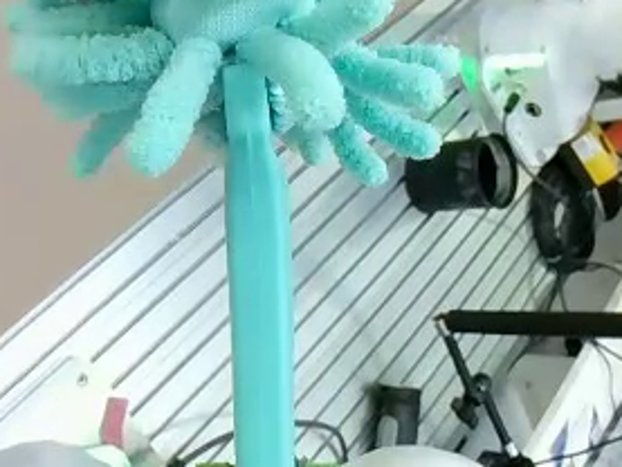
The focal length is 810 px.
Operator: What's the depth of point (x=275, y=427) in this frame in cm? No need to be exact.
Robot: 12 cm
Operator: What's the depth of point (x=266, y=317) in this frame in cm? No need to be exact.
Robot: 12 cm
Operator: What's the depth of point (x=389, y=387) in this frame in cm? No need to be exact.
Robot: 86 cm
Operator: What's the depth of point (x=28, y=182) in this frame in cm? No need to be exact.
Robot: 46 cm
